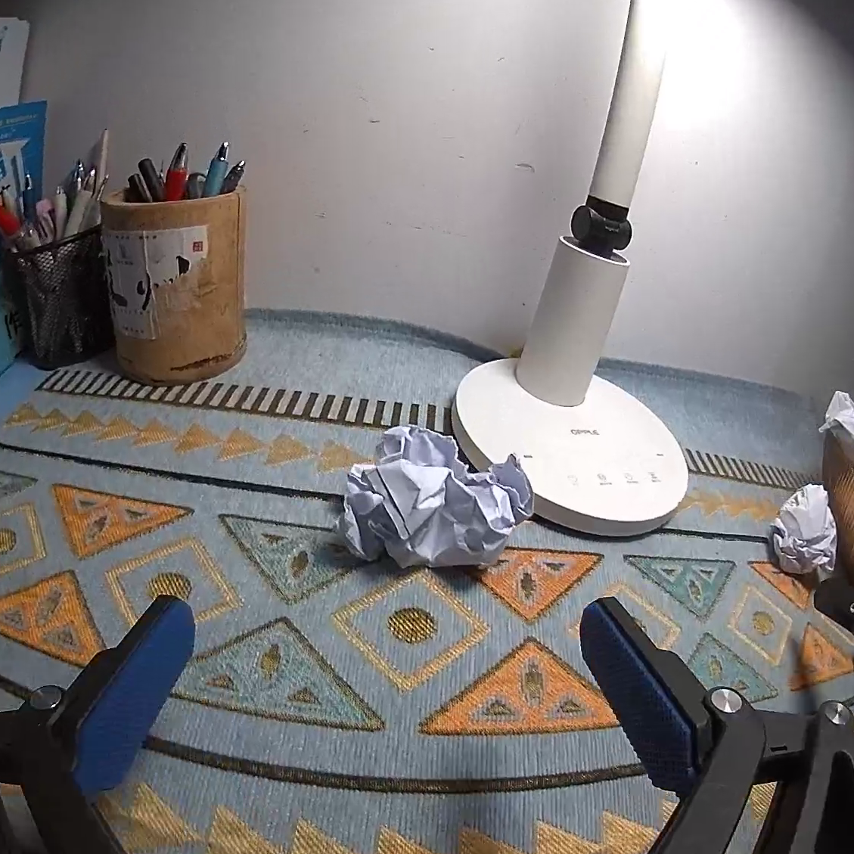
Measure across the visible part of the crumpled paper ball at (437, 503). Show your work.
Physical size ≈ 5.6 cm
Edge pixels: (425, 565), (452, 436)
Size in pixels = sqrt((452 - 425)^2 + (565 - 436)^2) = 132 px
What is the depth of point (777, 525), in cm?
21.2
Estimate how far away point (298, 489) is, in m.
0.223
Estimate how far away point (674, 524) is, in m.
0.233
